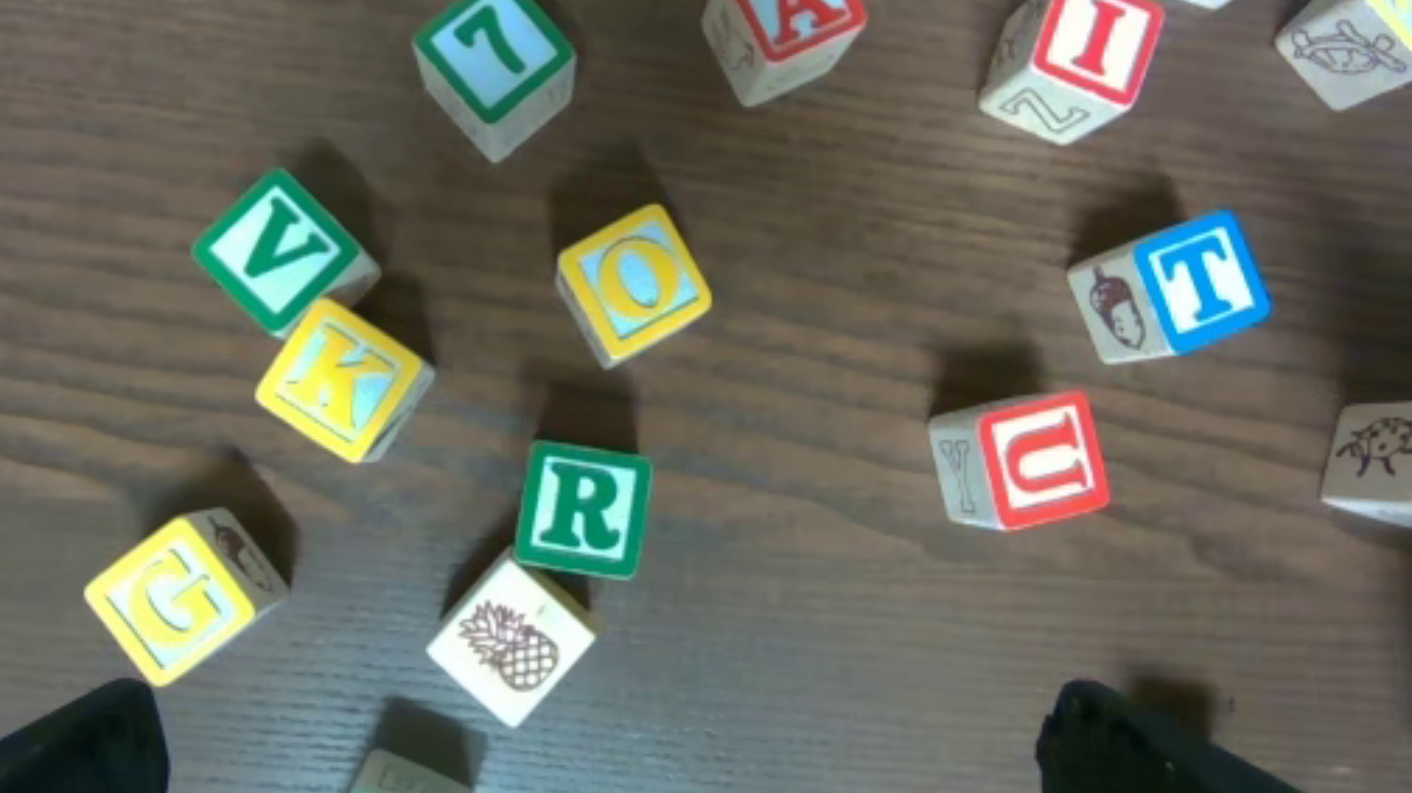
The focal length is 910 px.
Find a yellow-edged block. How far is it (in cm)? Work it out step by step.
Pixel: (634, 290)
Endpoints: (574, 317), (690, 254)
Size in pixels = √((690 - 574)² + (317 - 254)²) = 132 px
Physical size ≈ 3.3 cm
Distance from the camera = focal length · physical size / size in pixels = 910 · 3.3 / 132 = 22.8 cm
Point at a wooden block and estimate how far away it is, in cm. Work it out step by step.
Pixel: (191, 584)
Endpoints: (146, 539), (223, 642)
Size in pixels = √((223 - 146)² + (642 - 539)²) = 129 px
Physical size ≈ 3.0 cm
Distance from the camera = focal length · physical size / size in pixels = 910 · 3.0 / 129 = 21.2 cm
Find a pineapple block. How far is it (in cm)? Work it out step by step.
Pixel: (516, 634)
Endpoints: (467, 687), (556, 590)
Size in pixels = √((556 - 467)² + (687 - 590)²) = 132 px
Physical size ≈ 3.1 cm
Distance from the camera = focal length · physical size / size in pixels = 910 · 3.1 / 132 = 21.4 cm
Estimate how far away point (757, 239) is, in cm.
25.7
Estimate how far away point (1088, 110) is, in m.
0.242
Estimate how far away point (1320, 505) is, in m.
0.265
